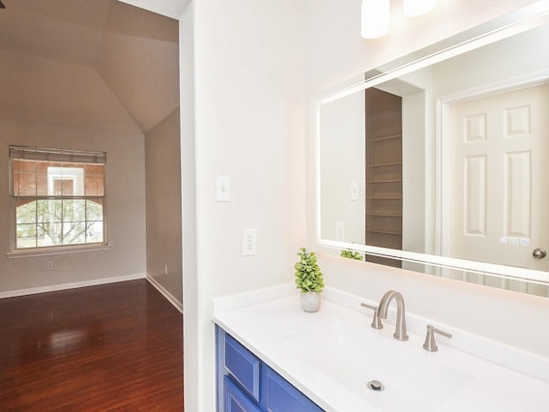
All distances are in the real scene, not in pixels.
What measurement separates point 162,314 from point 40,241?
2.35 metres

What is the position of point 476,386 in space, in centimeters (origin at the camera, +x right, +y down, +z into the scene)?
(55, 49, 80)

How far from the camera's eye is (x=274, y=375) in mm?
932

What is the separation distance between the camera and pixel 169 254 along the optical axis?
4.13 m

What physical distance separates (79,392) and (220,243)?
1799mm

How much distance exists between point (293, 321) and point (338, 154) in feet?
2.68

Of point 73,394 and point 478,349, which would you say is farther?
point 73,394

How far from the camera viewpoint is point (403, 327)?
104 cm

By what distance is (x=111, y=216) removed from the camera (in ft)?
16.1

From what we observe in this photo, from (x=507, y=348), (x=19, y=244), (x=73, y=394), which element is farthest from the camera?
(x=19, y=244)

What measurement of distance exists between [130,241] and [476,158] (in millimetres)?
5153

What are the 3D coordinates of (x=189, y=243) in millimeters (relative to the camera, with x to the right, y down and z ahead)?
(-384, 170, 1392)

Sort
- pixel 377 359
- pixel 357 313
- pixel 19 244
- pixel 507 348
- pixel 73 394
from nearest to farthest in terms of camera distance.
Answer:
1. pixel 507 348
2. pixel 377 359
3. pixel 357 313
4. pixel 73 394
5. pixel 19 244

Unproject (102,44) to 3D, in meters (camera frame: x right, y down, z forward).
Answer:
(-1.99, -1.88, 3.58)

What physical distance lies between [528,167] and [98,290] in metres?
5.14

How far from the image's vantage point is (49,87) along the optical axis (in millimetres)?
4028

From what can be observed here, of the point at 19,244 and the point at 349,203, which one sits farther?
the point at 19,244

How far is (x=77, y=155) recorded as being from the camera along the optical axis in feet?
15.2

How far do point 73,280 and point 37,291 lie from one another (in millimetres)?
436

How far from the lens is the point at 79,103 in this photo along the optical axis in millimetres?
4323

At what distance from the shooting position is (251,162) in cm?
146

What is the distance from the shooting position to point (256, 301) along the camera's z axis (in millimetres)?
1453
